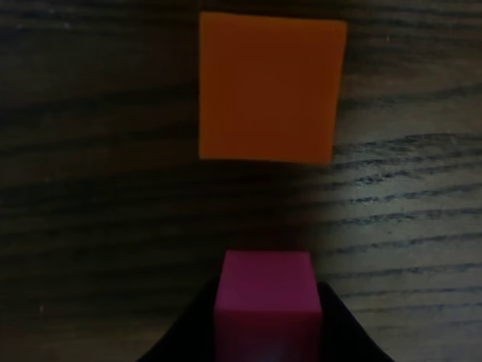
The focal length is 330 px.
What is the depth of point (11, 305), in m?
0.10
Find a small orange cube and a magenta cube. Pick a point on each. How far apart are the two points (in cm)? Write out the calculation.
Small orange cube: pixel (271, 56), depth ≈ 5.5 cm
Magenta cube: pixel (266, 306), depth ≈ 7.4 cm
Offset across the image ≈ 4.9 cm
Depth offset = 7.4 - 5.5 = 1.9 cm
Straight-line distance = sqrt(offset across the image^2 + depth offset^2) = sqrt(4.9^2 + 1.9^2) = 5.3 cm
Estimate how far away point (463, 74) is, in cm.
8.4
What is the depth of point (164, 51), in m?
0.08
